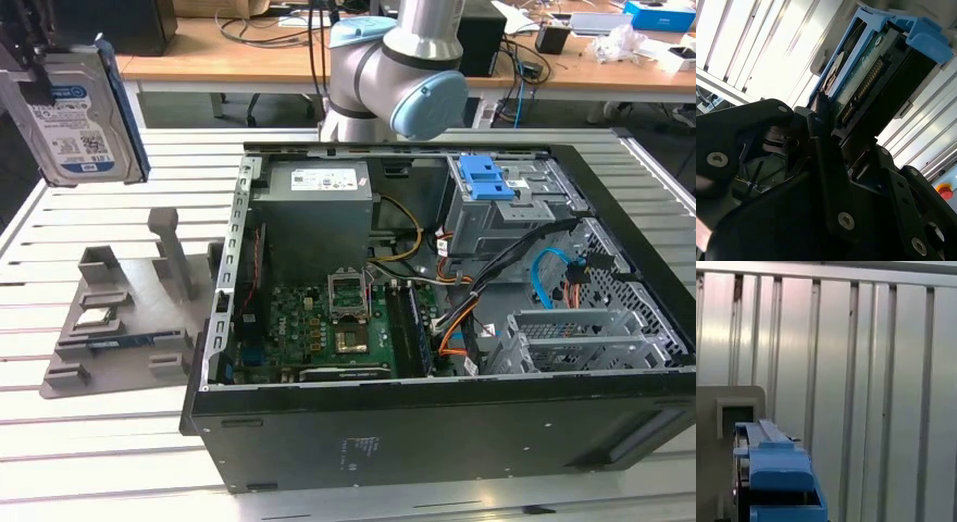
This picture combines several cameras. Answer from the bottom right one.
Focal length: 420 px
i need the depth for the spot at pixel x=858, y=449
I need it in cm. 44.5 centimeters
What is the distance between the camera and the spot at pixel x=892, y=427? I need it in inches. 17.8 inches
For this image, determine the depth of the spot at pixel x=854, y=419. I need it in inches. 17.5 inches
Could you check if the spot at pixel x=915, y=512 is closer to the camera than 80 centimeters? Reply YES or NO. YES
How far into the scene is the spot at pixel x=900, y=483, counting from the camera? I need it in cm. 45.5 centimeters
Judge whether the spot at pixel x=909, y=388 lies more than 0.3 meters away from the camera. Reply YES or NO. YES
